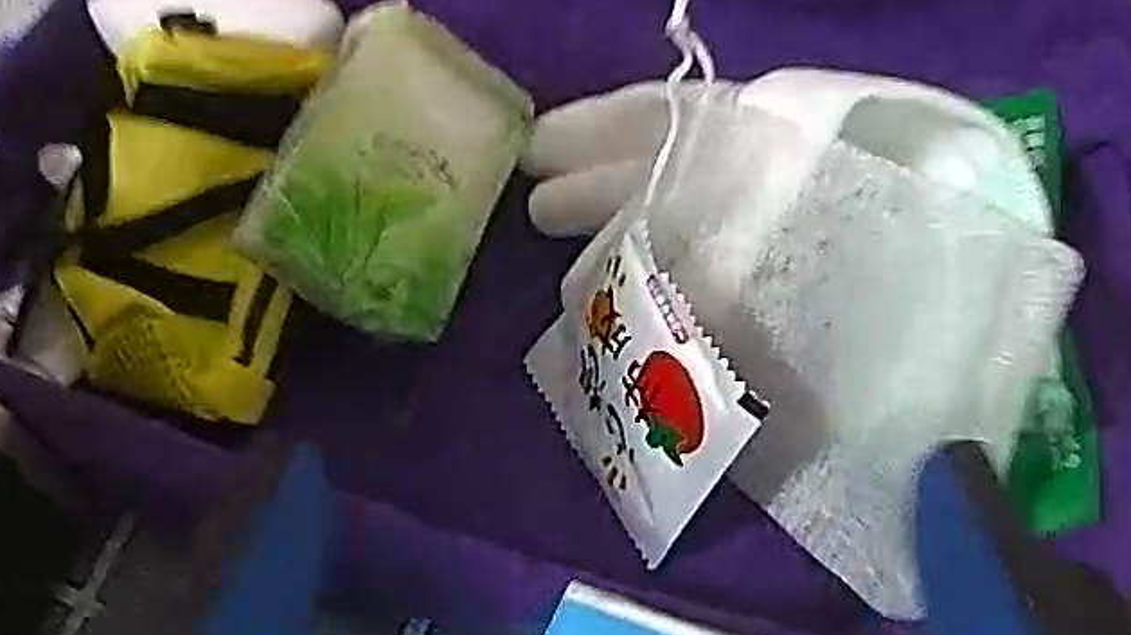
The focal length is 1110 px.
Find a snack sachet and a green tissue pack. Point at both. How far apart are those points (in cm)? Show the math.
Snack sachet: at (651, 389), depth: about 23.1 cm
Green tissue pack: at (391, 171), depth: about 26.7 cm
Offset in the image plane: about 7.8 cm
Depth offset = 26.7 - 23.1 = 3.6 cm
Total distance = sqrt(offset in the image plane^2 + depth offset^2) = sqrt(7.8^2 + 3.6^2) = 8.6 cm
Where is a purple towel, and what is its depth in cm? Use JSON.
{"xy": [777, 9], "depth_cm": 33.4}
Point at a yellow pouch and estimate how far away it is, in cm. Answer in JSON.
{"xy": [184, 207], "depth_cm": 28.1}
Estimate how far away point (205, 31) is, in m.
0.289
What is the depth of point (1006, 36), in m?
0.303
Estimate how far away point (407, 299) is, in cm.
26.8
